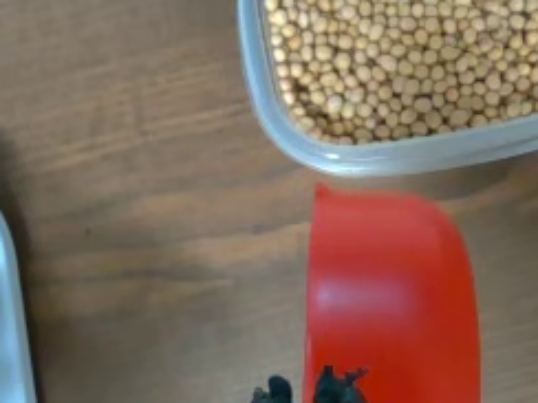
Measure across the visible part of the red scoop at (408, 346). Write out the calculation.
Real span ≈ 2.6 cm
Edges: (307, 343), (477, 349)
Span in the image = √((477 − 307)² + (349 − 343)²) = 170 px
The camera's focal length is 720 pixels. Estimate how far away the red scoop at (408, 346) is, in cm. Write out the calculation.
Distance from the camera = focal length × real span ÷ span in the image = 720 × 2.6 ÷ 170 = 11.0 cm
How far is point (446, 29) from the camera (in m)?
0.30
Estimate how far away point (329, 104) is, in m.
0.30
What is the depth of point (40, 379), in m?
0.34
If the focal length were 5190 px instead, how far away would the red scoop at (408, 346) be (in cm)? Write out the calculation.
Distance from the camera = focal length × real span ÷ span in the image = 5190 × 2.6 ÷ 170 = 79.4 cm
